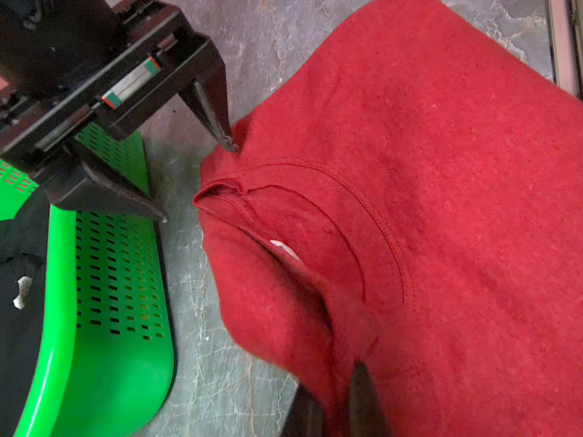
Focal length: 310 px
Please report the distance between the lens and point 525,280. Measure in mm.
The camera sees point 525,280 at a depth of 121 millimetres.

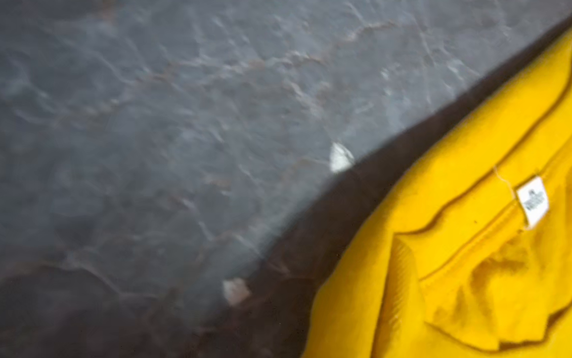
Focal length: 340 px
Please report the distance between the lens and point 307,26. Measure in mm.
The camera sees point 307,26 at a depth of 109 millimetres.

